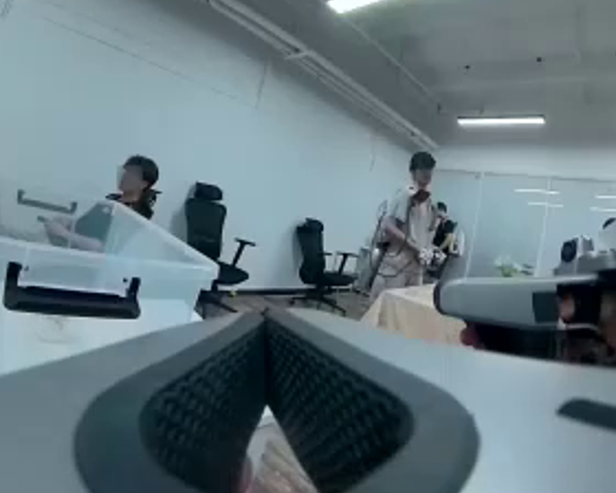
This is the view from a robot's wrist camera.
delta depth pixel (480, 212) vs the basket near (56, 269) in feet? 16.3ft
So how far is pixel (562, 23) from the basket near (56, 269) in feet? 15.4ft
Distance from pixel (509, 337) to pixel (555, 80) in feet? 18.0ft
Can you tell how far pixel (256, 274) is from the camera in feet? 13.1ft
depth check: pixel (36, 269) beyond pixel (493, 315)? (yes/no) Yes
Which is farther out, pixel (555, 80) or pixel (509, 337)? Pixel (555, 80)
